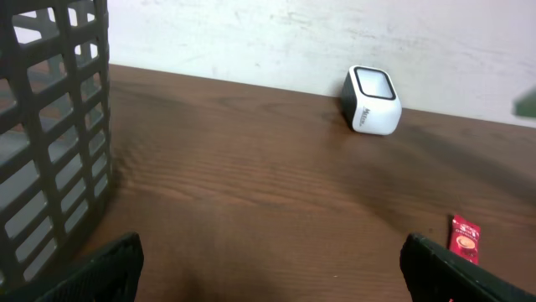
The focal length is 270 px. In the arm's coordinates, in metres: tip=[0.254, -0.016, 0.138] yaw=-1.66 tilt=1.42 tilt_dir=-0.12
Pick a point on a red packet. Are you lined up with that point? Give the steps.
Red packet: pixel (464, 236)
Going straight down, the gripper lands: below the image
Offset right in the image ≈ 0.270 m
Offset up in the image ≈ 0.154 m
Image right, in the arm's axes = (cos(yaw), sin(yaw)) = (cos(-1.66), sin(-1.66)) = (-0.089, -0.996)
Image up, in the arm's axes = (-sin(yaw), cos(yaw)) = (0.996, -0.089)
Move = offset right · image right + offset up · image up = 0.270 · (-0.089, -0.996) + 0.154 · (0.996, -0.089) = (0.129, -0.283) m
Goal = tip + move = (0.254, -0.016) + (0.129, -0.283) = (0.383, -0.299) m
Length of the move = √(0.129² + (-0.283)²) = 0.311 m
Lined up (within 0.02 m)? 0.311 ≥ 0.02, so no
